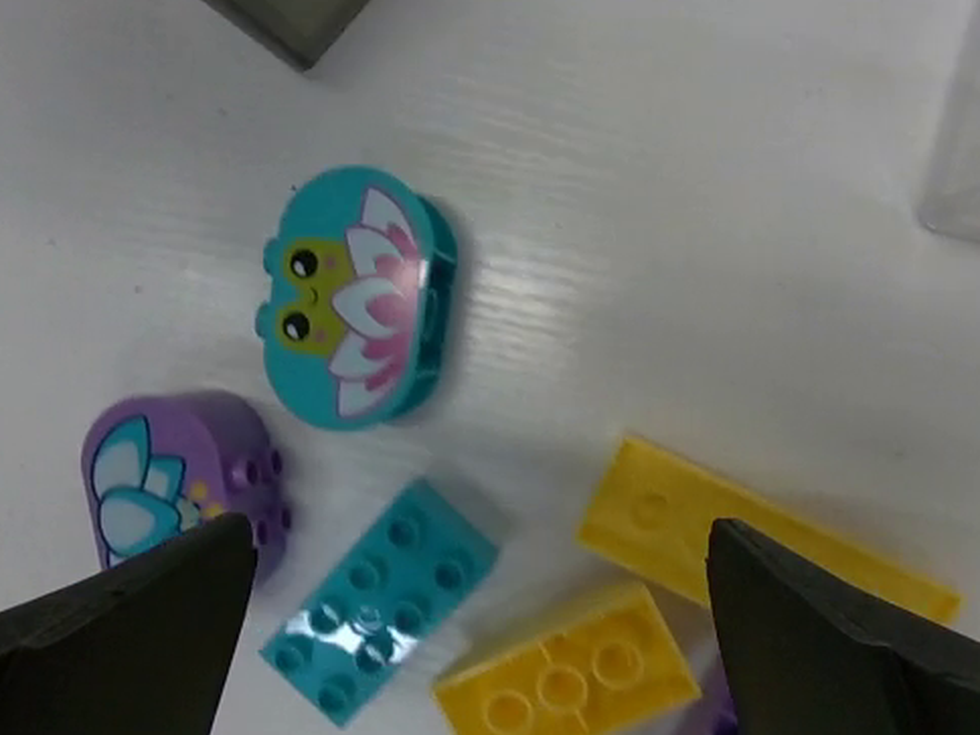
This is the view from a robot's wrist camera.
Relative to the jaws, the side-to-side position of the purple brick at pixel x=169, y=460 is 80 millimeters to the left.
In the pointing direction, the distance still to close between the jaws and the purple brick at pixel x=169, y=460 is 41 millimeters.
